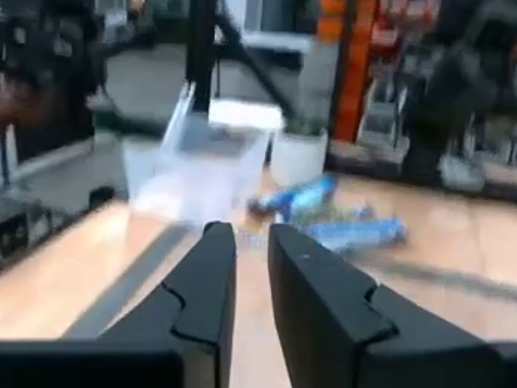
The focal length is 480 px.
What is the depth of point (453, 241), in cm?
56.6
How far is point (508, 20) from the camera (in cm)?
51.7
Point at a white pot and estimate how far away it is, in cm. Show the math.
Pixel: (297, 158)
Edges: (270, 159), (323, 161)
Span in pixels = √((323 - 270)² + (161 - 159)²) = 53 px
True span ≈ 7.5 cm
Depth = focal length × true span / span in pixels = 480 × 7.5 / 53 = 67.9 cm
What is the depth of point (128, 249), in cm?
49.8
